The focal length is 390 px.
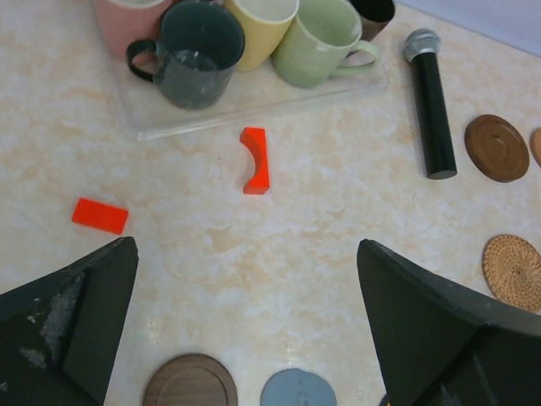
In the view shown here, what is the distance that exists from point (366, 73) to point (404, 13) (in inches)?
6.57

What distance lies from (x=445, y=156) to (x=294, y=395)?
14.04 inches

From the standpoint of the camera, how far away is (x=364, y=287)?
0.466 feet

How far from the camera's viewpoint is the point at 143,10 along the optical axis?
0.361m

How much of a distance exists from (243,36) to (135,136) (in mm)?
162

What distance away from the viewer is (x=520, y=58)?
2.325ft

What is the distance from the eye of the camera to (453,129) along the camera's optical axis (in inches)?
23.41

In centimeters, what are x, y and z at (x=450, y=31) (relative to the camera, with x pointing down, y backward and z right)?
(-29.2, -67.0, 30.6)

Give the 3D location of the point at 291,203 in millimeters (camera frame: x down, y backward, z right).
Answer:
(1, -466, 25)

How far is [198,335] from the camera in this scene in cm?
38.4

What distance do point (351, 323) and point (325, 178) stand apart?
0.579 ft

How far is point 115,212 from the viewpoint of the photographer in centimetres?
38.2

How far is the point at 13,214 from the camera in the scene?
0.361 m

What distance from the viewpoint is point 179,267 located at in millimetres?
399

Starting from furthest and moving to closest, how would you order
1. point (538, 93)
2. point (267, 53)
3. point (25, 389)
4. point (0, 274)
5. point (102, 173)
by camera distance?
point (538, 93) > point (267, 53) > point (102, 173) > point (0, 274) > point (25, 389)

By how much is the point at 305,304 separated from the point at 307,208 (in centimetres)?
11.4

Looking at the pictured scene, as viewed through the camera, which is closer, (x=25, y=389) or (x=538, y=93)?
(x=25, y=389)

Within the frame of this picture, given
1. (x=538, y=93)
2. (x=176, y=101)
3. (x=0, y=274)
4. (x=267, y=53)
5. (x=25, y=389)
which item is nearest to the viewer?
(x=25, y=389)

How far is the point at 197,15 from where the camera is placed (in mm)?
411

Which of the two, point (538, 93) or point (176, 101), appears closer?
point (176, 101)

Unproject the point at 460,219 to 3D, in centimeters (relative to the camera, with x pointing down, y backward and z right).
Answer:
(2.3, -54.3, 25.9)

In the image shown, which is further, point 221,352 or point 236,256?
point 236,256

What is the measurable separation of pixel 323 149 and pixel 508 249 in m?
0.295
